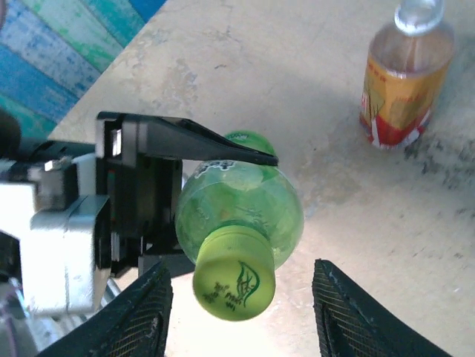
Suppose both were swapped for identical balls at the same spots. Which ball would appear larger, the yellow-green cap at pixel (234, 279) or the whitish cap at pixel (418, 15)?
A: the whitish cap
B: the yellow-green cap

B: the yellow-green cap

If a sheet slid horizontally across the camera's lens and covered the whitish cap at pixel (418, 15) before the yellow-green cap at pixel (234, 279), which side did it come in from, right or left?
A: right
B: left

A: right

Which side of the yellow-green cap at pixel (234, 279), right or left in the camera view, faces away from the whitish cap at pixel (418, 15)?
A: right
B: left

B: left

In standard image coordinates, where y grows downward, which of the yellow-green cap at pixel (234, 279) or the amber bottle at pixel (401, 82) has the larger y value?
A: the amber bottle
B: the yellow-green cap

B: the yellow-green cap

